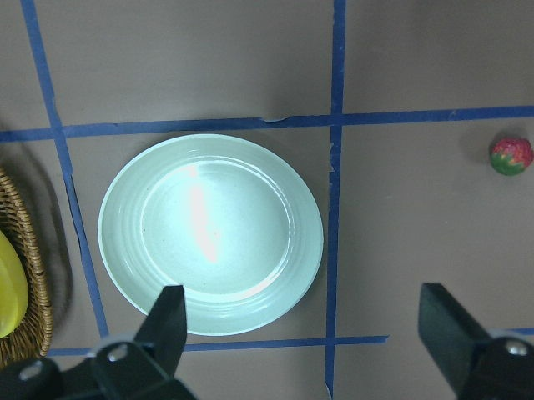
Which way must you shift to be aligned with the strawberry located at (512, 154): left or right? Hmm, right.
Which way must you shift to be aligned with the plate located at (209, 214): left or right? Hmm, left.
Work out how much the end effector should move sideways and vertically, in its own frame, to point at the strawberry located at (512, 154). Move the gripper 0.181 m to the right and 0.041 m up.
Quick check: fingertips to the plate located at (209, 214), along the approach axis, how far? It's 0.195 m.
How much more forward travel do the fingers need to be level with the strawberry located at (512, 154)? 0.177 m along the approach axis.
